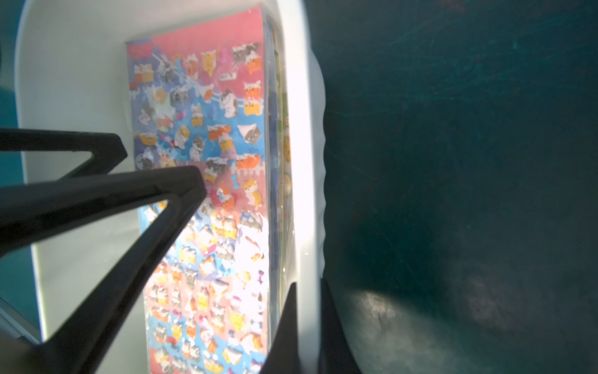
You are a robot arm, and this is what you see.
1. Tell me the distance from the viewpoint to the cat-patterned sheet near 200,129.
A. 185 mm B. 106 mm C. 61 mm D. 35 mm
B
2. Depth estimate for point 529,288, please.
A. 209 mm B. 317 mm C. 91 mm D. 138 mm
C
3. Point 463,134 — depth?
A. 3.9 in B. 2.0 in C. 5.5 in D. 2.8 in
A
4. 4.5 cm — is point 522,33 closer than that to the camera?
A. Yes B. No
B
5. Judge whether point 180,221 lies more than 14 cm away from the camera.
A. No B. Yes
A
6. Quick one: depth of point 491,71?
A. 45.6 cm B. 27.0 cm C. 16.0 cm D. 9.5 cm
D
